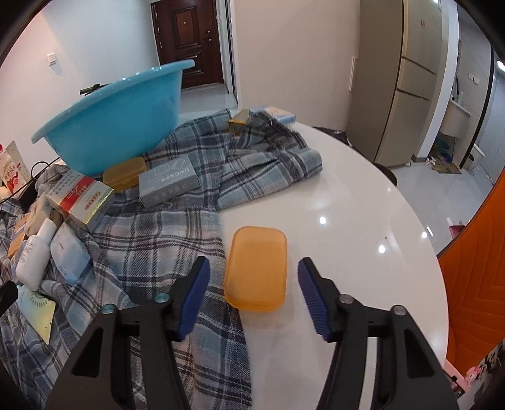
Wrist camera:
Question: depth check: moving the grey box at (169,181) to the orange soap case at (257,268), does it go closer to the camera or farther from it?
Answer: closer

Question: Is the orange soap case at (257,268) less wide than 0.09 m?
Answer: yes

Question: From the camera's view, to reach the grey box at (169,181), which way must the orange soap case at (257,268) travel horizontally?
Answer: left

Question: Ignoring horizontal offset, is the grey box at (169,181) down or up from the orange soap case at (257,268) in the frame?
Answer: up

